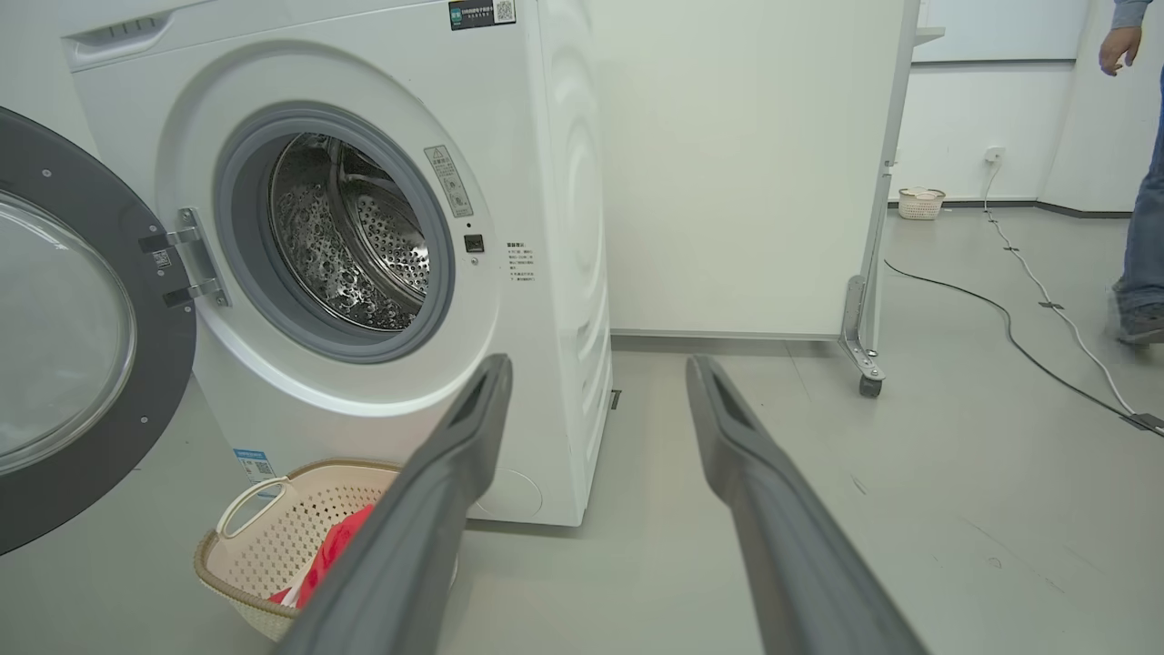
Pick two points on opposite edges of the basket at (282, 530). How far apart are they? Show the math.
Real size ≈ 22.4 cm
Endpoints: (231, 602), (334, 458)
Apparent size = √((334 - 231)² + (602 - 458)²) = 177 px
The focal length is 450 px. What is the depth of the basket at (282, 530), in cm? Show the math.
Depth = focal length · real size / apparent size = 450 · 22.4 / 177 = 56.9 cm
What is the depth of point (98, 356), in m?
0.461
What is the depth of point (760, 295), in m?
1.075
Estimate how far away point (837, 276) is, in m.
1.020
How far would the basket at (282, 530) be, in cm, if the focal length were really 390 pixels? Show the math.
Depth = focal length · real size / apparent size = 390 · 22.4 / 177 = 49.4 cm
